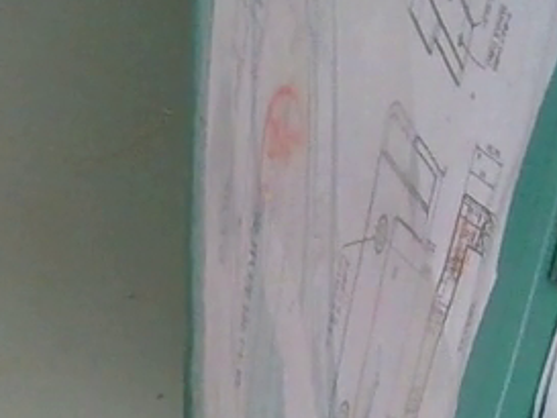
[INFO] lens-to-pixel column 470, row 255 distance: 267 mm
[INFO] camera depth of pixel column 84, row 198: 186 mm
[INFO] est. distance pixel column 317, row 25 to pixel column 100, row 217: 73 mm
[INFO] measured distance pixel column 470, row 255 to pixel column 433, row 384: 43 mm
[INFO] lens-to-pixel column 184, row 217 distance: 204 mm
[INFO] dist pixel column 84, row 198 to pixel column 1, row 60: 36 mm
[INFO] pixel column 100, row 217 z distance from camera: 189 mm
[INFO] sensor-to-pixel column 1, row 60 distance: 172 mm
